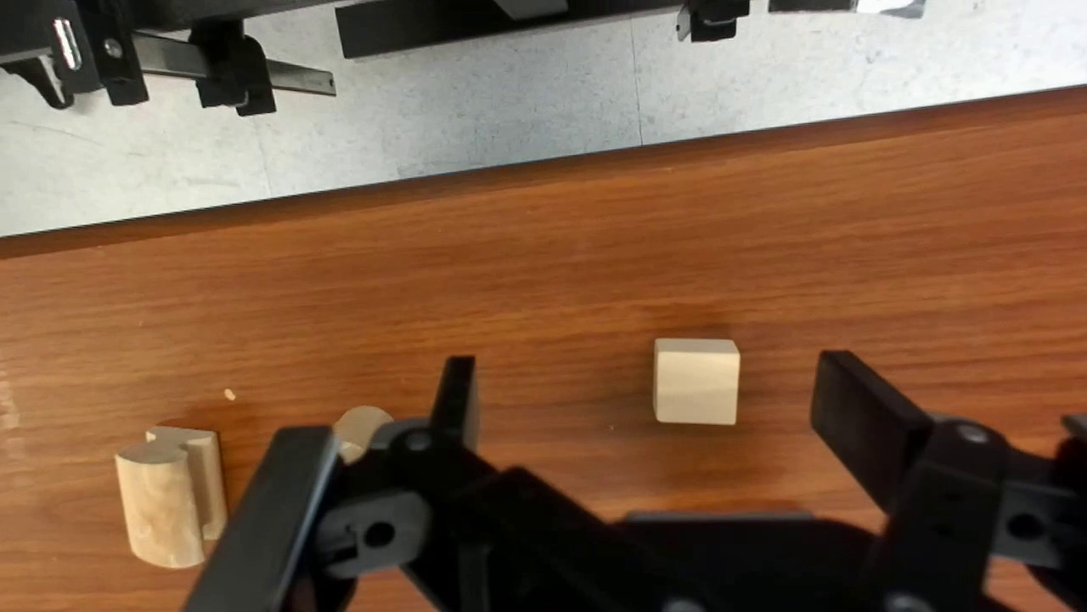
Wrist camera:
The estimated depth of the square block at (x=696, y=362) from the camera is 23.9 centimeters.
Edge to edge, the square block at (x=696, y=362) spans 3.2 centimeters.
